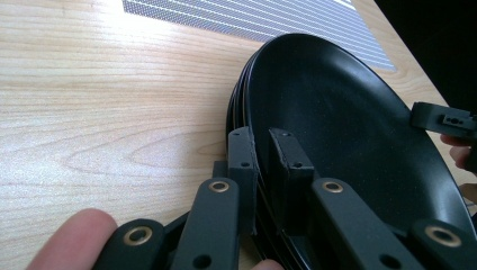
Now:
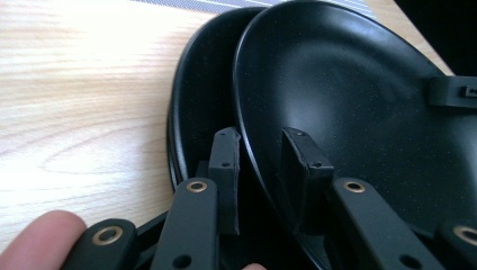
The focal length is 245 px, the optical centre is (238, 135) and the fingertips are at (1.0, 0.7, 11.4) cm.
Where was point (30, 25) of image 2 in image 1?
[118, 43]
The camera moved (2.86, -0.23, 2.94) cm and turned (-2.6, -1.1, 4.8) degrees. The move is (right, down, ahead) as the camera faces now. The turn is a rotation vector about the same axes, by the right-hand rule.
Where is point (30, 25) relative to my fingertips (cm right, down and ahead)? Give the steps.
Match in image 1: (118, 43)
Lens distortion: small
Without the rotation = (118, 43) rotated by (2.6, 1.1, -4.8) degrees = (114, 41)
Shift in x = 114 - 30 = 84 px
Pixels from centre = 114 - 238 = -124 px
Depth = (focal length · move right - pixels from centre · move ahead) / shift = (245 · 2.86 - (-124) · 2.94) / 84 = (700.7 - (-364.56)) / 84 = 1065.26 / 84 = 12.7 cm
Right of the camera ≈ -10.9 cm
Down from the camera ≈ -5.8 cm
Offset = (right, down, depth) - fingertips = (-10.9, -5.8, 12.7) - (1.0, 0.7, 11.4) = (-11.9, -6.5, 1.3) cm
Between the fingers? no
